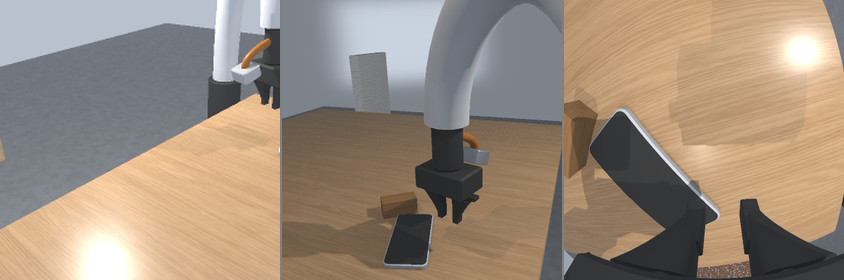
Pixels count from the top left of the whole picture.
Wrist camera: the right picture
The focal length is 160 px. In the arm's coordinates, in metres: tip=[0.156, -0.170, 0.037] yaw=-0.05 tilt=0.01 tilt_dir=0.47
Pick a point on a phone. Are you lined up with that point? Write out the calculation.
Phone: pixel (645, 170)
Where the gripper would land: (721, 162)
Gap right in the picture ~ -0.070 m
Gap up in the picture ~ -0.003 m
Picture right, in the arm's axes = (cos(yaw), sin(yaw)) = (cos(-0.05), sin(-0.05)) = (0.999, -0.050)
Picture up, in the arm's axes = (-sin(yaw), cos(yaw)) = (0.050, 0.999)
Move = gap right * picture right + gap up * picture up = -0.070 * (0.999, -0.050) + (-0.003) * (0.050, 0.999) = (-0.070, 0.001) m
Goal = tip + move = (0.156, -0.170) + (-0.070, 0.001) = (0.086, -0.169) m
Distance to move = sqrt((-0.070)**2 + 0.001**2) = 0.070 m
Lined up (within 0.02 m)? 0.070 >= 0.02, so no
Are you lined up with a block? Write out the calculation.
Block: pixel (572, 136)
Where the gripper would land: (721, 162)
Gap right in the picture ~ -0.126 m
Gap up in the picture ~ 0.040 m
Picture right, in the arm's axes = (cos(yaw), sin(yaw)) = (cos(-0.05), sin(-0.05)) = (0.999, -0.050)
Picture up, in the arm's axes = (-sin(yaw), cos(yaw)) = (0.050, 0.999)
Move = gap right * picture right + gap up * picture up = -0.126 * (0.999, -0.050) + 0.040 * (0.050, 0.999) = (-0.124, 0.046) m
Goal = tip + move = (0.156, -0.170) + (-0.124, 0.046) = (0.032, -0.124) m
Distance to move = sqrt((-0.124)**2 + 0.046**2) = 0.132 m
Lined up (within 0.02 m)? 0.132 >= 0.02, so no
